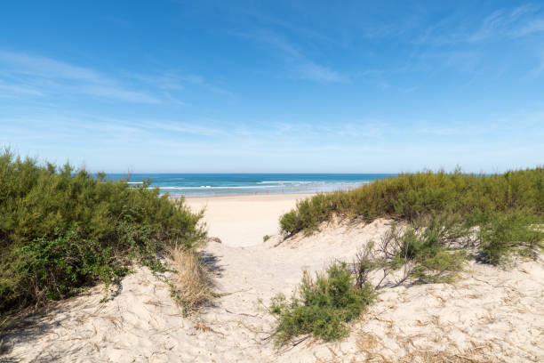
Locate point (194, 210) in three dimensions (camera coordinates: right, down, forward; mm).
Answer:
(-5449, 2024, 18297)

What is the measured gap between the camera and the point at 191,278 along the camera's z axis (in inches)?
164

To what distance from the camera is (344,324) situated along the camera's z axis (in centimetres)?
296

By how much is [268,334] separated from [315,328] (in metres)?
0.87

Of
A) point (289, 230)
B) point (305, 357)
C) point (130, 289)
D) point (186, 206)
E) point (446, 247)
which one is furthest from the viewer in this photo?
point (289, 230)

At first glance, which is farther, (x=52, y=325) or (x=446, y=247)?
(x=446, y=247)

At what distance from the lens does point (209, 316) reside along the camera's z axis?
3820mm

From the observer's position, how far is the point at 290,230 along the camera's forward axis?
9359 mm

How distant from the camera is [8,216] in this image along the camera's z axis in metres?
3.25

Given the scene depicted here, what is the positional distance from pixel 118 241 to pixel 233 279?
230cm

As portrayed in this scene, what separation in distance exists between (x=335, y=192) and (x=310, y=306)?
6479 mm

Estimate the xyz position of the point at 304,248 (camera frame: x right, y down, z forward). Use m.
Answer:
(0.98, 2.03, 7.88)

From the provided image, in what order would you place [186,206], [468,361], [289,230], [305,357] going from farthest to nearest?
[289,230]
[186,206]
[305,357]
[468,361]

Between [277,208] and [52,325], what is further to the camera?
[277,208]

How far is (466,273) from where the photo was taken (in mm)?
3830

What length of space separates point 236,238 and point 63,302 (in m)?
8.40

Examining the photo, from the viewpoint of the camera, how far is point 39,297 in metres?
3.08

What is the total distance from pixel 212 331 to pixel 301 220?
5.86 m

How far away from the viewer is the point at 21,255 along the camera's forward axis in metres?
2.96

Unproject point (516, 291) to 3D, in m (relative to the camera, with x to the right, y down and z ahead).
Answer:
(2.97, 1.33, 3.17)

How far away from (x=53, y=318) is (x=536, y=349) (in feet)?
15.8

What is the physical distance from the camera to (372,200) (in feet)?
26.2

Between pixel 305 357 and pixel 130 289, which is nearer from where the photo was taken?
pixel 305 357
